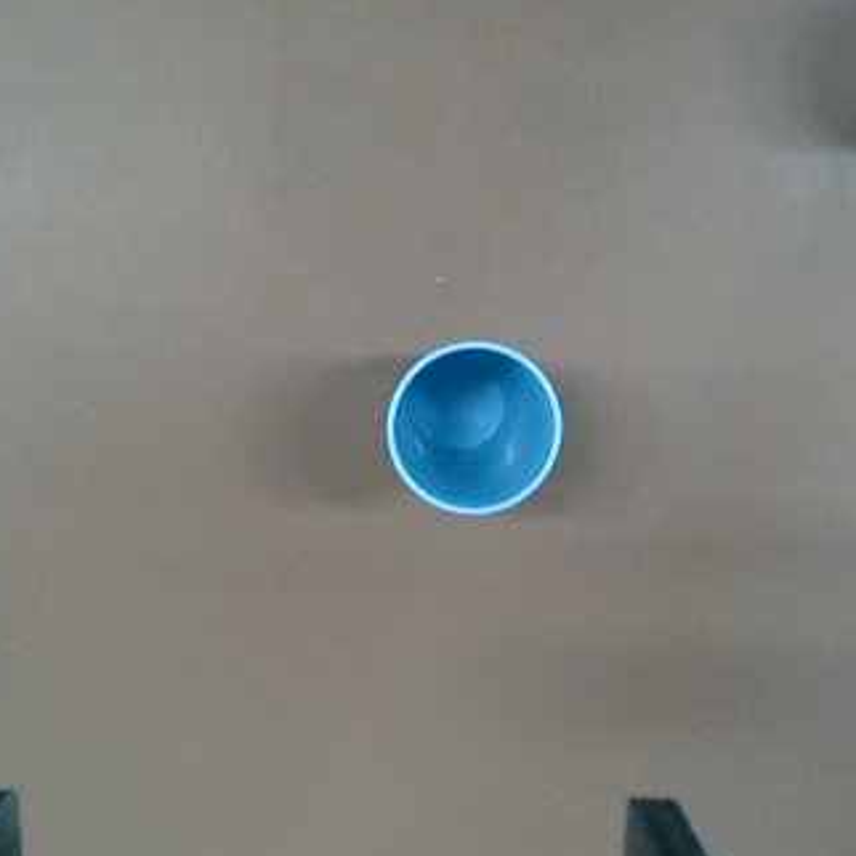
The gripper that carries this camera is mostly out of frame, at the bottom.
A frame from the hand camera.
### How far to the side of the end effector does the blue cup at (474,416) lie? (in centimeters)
About 5.5 cm to the right.

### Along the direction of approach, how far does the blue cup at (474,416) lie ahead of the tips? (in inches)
15.9 in along the approach axis.

